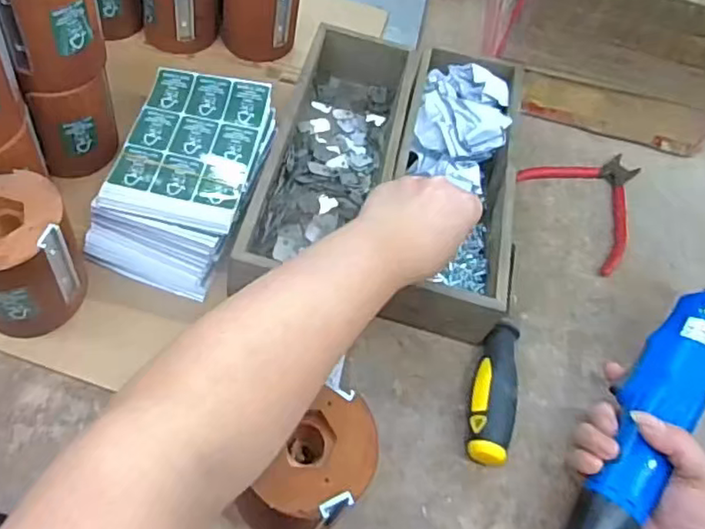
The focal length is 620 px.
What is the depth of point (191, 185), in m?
0.482
